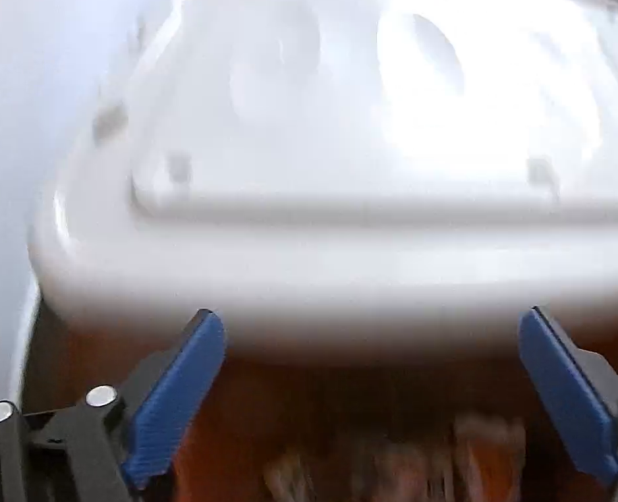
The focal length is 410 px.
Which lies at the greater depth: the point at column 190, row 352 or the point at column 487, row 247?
The point at column 487, row 247
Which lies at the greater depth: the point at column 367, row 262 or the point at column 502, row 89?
The point at column 502, row 89
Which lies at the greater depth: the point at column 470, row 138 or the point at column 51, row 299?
The point at column 470, row 138
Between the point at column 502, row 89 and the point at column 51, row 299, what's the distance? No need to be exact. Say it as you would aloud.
Three hundred forty-five millimetres
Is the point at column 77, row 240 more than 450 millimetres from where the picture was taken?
No
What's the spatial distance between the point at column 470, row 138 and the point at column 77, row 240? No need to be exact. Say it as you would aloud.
Two hundred fifty-nine millimetres
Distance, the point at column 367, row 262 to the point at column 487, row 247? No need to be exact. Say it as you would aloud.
Sixty-six millimetres
